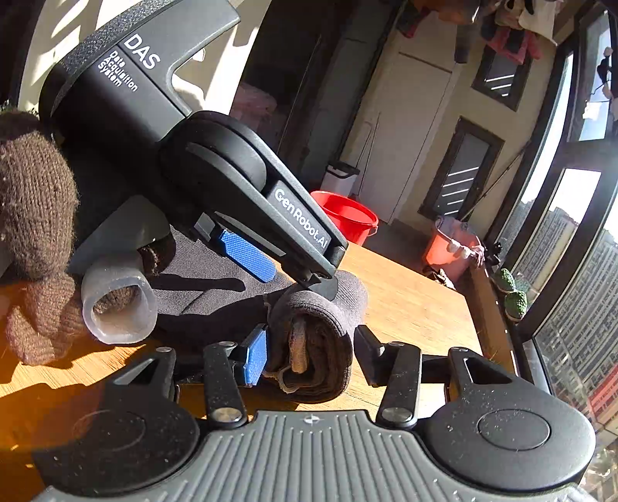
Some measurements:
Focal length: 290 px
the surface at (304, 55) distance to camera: 4.7 feet
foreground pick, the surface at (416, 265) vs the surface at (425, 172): The surface at (416, 265)
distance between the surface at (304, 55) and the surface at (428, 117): 3.9 feet
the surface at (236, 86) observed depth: 2.9 feet
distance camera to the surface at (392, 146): 7.3 feet
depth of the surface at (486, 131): 6.2 feet
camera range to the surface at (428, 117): 6.7 feet
